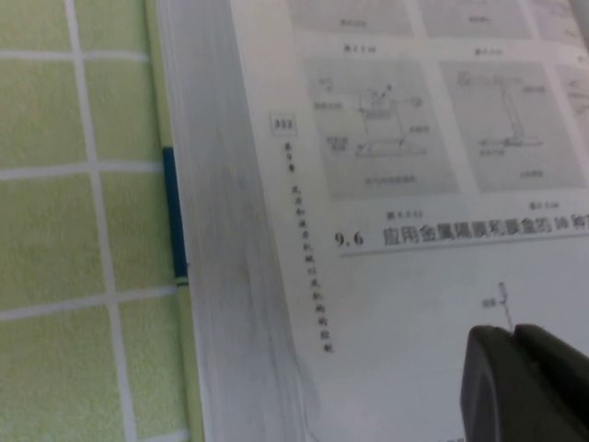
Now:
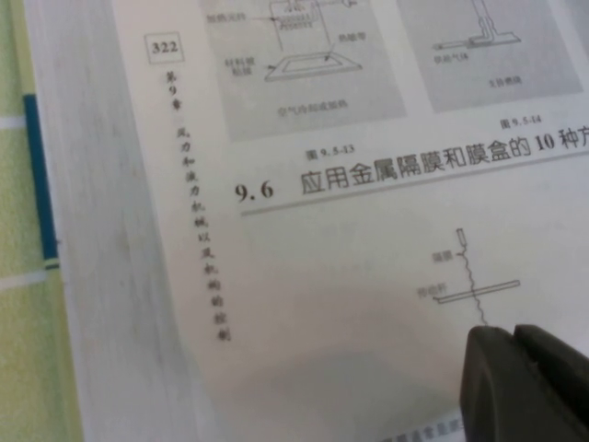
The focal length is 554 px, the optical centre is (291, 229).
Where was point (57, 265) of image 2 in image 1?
[186, 283]
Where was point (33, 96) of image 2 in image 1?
[171, 149]
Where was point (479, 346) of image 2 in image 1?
on the gripper
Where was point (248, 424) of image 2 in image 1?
[329, 424]
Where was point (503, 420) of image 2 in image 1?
on the gripper
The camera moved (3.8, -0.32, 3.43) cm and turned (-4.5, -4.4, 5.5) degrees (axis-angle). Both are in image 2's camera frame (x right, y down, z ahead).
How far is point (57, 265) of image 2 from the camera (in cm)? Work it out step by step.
In image 1: (186, 283)
Lens distortion: small
With the camera's turn undone = (186, 283) rotated by (4.5, 4.4, -5.5) degrees = (233, 247)
Parallax in x = 233 - 57 = 176 px
Pixels from centre = 233 - 291 = -58 px
Depth = (focal length × move right - pixels from centre × move ahead) / parallax = (554 × 3.8 - (-58) × 3.43) / 176 = (2105.2 - (-198.94)) / 176 = 2304.14 / 176 = 13.1 cm
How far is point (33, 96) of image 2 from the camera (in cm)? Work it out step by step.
In image 1: (171, 149)
Lens distortion: small
With the camera's turn undone = (171, 149) rotated by (4.5, 4.4, -5.5) degrees = (204, 115)
Parallax in x = 204 - 33 = 171 px
Pixels from centre = 204 - 291 = -87 px
Depth = (focal length × move right - pixels from centre × move ahead) / parallax = (554 × 3.8 - (-87) × 3.43) / 171 = (2105.2 - (-298.41)) / 171 = 2403.61 / 171 = 14.1 cm
